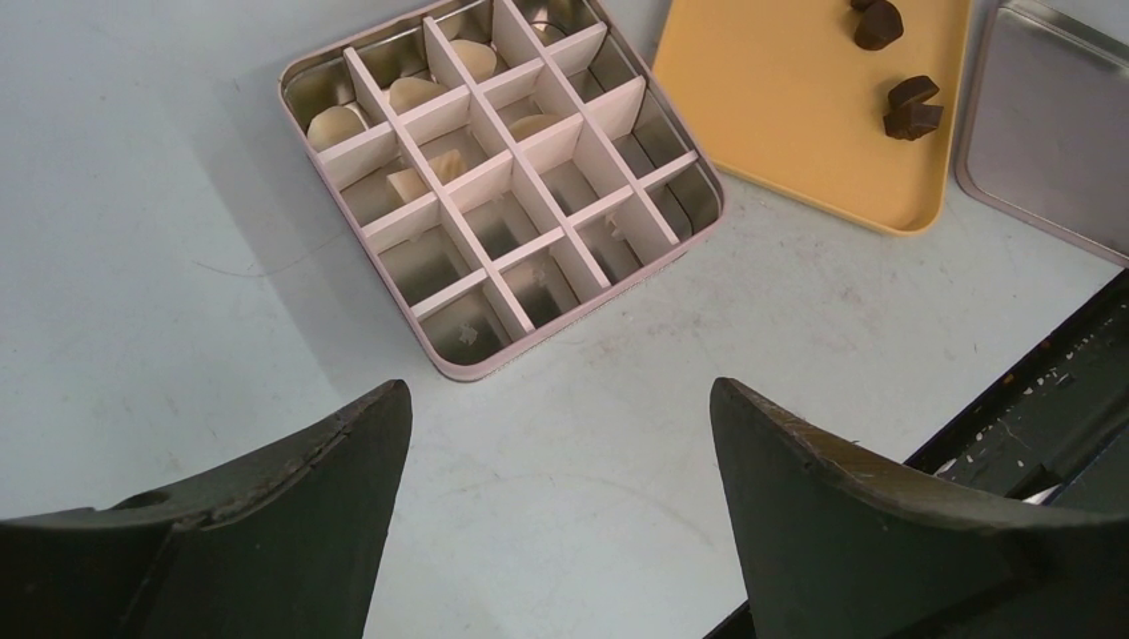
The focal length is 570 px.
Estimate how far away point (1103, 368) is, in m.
0.403
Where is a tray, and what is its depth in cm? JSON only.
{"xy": [527, 252], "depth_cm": 29.1}
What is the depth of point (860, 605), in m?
0.074
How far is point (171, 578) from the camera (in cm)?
5.9
